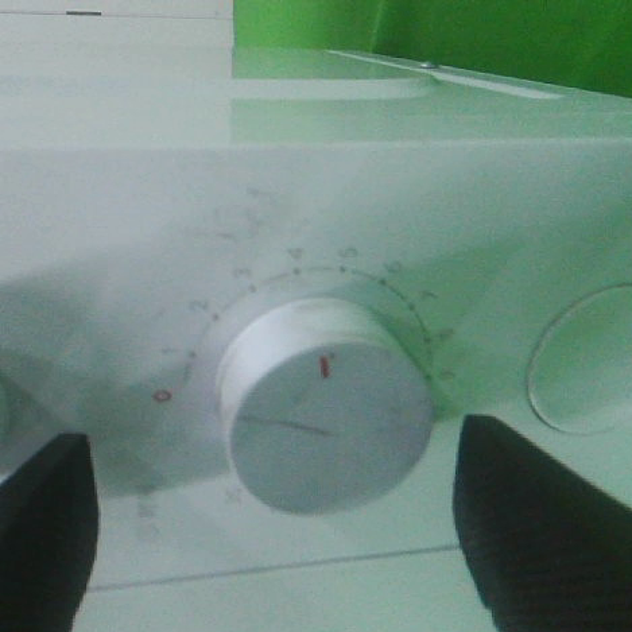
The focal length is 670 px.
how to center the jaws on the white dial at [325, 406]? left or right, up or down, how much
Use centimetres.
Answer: 1.0 right / 1.6 up
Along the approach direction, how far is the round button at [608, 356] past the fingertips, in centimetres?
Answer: 1.5
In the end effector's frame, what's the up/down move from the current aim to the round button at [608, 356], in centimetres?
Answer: 1.5 up
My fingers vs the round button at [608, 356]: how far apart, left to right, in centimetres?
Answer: 6.7 right
